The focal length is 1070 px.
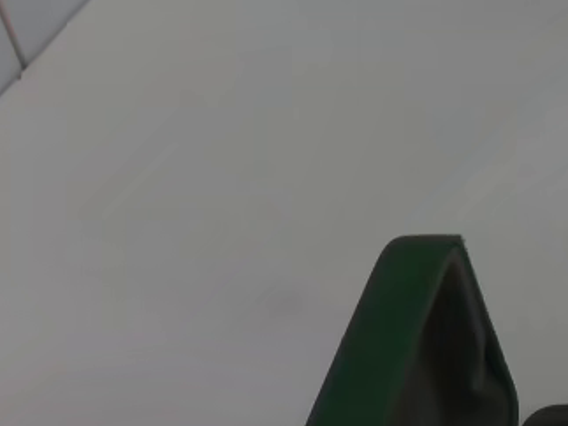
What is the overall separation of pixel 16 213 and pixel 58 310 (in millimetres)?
53

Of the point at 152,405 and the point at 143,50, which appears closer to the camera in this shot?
the point at 152,405

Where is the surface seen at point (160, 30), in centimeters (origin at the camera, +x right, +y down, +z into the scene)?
(-5.1, -7.5, 44.1)

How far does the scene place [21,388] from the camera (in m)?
0.313

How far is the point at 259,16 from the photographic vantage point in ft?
1.435

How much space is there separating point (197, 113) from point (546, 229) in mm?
139

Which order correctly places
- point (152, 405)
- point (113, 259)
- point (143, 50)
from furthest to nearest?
point (143, 50) > point (113, 259) > point (152, 405)

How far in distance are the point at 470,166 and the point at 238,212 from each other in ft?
0.255

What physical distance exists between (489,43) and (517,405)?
0.551 ft

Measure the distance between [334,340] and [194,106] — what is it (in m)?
0.130

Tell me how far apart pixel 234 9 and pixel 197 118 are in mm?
72

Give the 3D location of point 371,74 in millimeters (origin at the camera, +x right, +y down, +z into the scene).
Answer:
(33, -51, 397)

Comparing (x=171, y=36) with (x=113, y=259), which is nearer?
(x=113, y=259)

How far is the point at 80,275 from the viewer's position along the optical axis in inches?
13.55

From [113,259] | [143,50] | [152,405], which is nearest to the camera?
[152,405]

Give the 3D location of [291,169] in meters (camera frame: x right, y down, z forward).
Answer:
(0.002, -0.015, 0.365)

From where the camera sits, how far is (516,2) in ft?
1.362

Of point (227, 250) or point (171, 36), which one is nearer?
point (227, 250)

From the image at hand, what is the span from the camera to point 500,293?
1.015 ft

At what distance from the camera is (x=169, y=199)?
14.32 inches

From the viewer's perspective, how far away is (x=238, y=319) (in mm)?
319

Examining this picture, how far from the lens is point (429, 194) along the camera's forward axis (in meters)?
0.345

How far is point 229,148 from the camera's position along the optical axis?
1.241 feet
